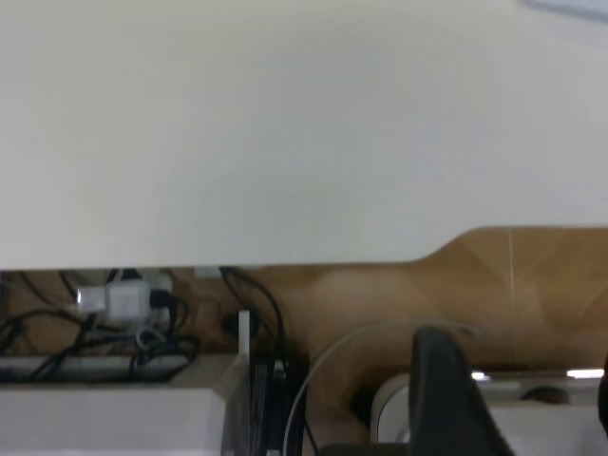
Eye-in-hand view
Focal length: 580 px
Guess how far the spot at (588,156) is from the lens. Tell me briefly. From the viewpoint of this photo, the spot at (588,156) is 44.3 cm away.
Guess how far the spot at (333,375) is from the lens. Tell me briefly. From the viewpoint of this photo, the spot at (333,375) is 124.7 cm away.
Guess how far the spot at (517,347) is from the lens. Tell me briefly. From the viewpoint of this photo, the spot at (517,347) is 126.9 cm away.
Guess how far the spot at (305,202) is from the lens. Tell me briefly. From the viewpoint of this photo, the spot at (305,202) is 43.6 cm away.
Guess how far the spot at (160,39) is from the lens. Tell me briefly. From the viewpoint of this photo, the spot at (160,39) is 43.7 cm away.
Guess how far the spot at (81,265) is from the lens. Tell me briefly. From the viewpoint of this photo, the spot at (81,265) is 43.0 cm away.
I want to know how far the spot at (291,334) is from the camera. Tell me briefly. From the lens, the spot at (291,334) is about 124.6 cm away.
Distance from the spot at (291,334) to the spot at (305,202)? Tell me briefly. The estimated distance from the spot at (291,334) to the spot at (305,202) is 84.5 cm.
